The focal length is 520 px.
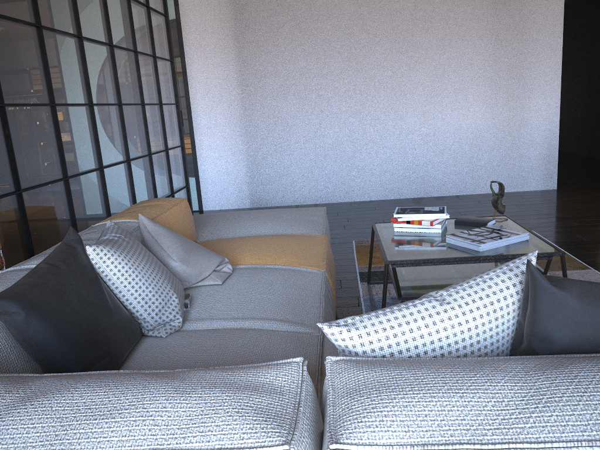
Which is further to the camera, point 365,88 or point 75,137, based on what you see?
point 365,88

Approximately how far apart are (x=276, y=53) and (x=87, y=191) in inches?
127

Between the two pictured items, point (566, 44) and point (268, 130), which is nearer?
point (268, 130)

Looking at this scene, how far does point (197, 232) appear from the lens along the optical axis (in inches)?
127

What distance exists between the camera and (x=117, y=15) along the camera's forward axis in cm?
350

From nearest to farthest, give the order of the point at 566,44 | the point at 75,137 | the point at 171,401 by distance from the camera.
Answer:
1. the point at 171,401
2. the point at 75,137
3. the point at 566,44

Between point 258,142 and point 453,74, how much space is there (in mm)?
2206

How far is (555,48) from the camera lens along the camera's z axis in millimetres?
5360

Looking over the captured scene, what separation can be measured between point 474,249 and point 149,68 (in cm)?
294

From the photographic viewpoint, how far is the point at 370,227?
4622 mm

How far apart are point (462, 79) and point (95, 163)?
3973 millimetres

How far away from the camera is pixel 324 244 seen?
2.82m

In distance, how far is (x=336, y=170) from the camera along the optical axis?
5795 mm

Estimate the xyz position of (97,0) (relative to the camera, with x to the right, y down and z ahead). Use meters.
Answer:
(-1.25, -1.41, 3.21)

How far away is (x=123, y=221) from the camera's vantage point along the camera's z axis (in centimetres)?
238

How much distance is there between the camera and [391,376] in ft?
2.69

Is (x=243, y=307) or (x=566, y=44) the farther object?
(x=566, y=44)

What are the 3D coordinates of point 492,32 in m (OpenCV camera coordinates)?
(1.99, -2.02, 5.36)

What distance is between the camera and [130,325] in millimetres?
1597

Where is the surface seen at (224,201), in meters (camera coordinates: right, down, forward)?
(-0.86, -0.31, 5.95)

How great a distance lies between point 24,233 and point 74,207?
18.9 inches

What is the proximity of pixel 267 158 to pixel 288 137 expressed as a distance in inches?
13.0

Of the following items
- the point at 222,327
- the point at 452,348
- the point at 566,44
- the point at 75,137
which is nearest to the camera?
the point at 452,348
